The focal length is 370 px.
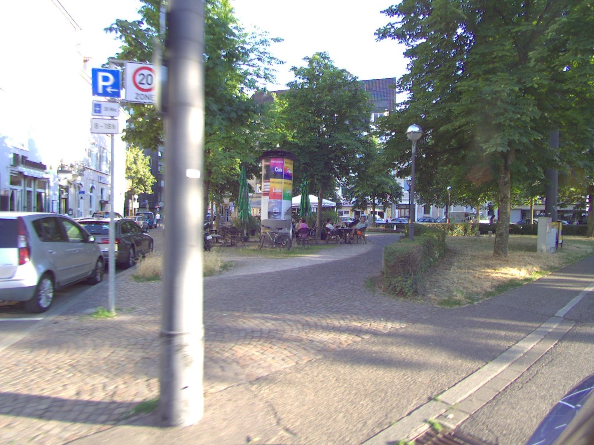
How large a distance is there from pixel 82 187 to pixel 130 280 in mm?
28811

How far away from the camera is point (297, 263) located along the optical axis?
1045 centimetres

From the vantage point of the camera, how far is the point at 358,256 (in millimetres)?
12313

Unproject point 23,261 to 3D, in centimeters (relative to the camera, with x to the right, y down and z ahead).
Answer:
(-400, 55, 516)

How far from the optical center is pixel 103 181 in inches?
1449

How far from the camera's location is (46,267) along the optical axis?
18.2ft

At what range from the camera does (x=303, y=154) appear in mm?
18170

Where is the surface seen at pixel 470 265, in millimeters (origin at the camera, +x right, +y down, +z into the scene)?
(4681, 1128, 10297)

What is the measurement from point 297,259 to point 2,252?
25.1 feet

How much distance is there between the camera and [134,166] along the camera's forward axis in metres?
51.1

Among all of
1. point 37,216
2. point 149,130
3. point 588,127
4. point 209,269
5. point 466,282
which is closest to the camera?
point 37,216

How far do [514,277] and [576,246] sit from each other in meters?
10.8

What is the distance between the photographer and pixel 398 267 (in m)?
7.21

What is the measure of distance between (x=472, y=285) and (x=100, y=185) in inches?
1460

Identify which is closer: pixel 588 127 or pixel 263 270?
pixel 263 270

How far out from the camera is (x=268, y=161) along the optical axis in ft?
50.9

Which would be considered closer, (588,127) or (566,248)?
(588,127)

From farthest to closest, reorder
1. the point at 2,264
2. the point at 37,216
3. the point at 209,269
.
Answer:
the point at 209,269
the point at 37,216
the point at 2,264

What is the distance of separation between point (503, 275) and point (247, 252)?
800 cm

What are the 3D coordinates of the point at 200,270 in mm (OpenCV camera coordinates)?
(-2289, 1099, 8623)

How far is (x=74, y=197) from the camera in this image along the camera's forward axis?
29.8 m

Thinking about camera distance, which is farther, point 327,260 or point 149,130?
point 327,260

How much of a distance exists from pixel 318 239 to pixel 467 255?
8.85m
